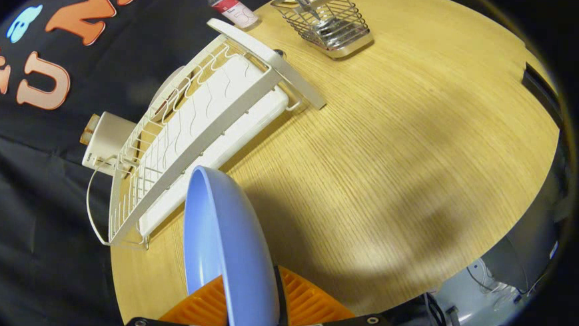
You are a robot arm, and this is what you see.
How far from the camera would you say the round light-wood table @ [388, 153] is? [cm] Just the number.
18.1

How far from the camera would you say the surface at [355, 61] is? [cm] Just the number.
24.4

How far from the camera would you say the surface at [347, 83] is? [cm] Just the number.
23.8

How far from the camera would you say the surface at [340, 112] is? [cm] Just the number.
22.7

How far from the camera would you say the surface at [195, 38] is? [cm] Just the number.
57.8

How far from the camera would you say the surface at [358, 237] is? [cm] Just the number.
16.3

